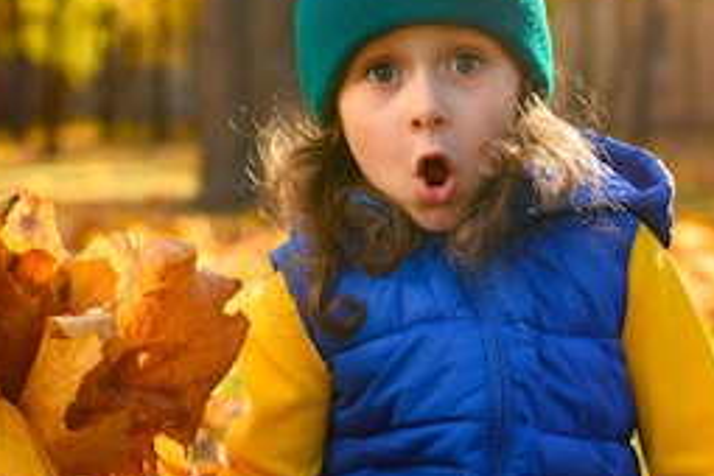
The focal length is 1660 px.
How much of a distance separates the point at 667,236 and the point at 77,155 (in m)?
24.8

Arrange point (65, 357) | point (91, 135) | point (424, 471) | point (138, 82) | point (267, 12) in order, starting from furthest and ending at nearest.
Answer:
point (138, 82), point (91, 135), point (267, 12), point (424, 471), point (65, 357)

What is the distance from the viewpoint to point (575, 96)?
8.36ft

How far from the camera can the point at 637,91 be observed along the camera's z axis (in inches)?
939

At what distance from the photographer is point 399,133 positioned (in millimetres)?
2134

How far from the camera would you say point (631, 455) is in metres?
2.21

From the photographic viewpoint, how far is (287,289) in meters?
2.26

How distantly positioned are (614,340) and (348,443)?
37cm

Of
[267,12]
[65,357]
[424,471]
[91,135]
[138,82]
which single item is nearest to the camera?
[65,357]

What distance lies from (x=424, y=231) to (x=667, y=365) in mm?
361

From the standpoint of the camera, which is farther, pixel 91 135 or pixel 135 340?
pixel 91 135

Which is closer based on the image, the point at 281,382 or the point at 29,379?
the point at 29,379

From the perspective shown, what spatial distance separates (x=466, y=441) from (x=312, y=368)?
0.82 feet

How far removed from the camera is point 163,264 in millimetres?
1771

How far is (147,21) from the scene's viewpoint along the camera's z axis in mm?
32806

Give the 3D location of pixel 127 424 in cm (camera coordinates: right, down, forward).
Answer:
(-24, 19, 169)

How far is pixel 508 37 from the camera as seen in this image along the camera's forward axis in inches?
85.4

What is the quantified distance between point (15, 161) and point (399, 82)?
22.3m

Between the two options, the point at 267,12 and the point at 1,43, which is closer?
the point at 267,12

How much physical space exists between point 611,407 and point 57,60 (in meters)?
24.9

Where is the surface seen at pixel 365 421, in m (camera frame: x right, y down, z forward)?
(0.01, 0.24, 2.17)

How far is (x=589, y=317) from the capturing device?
2.16 m

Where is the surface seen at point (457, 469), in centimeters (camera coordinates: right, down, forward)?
(13, 29, 208)
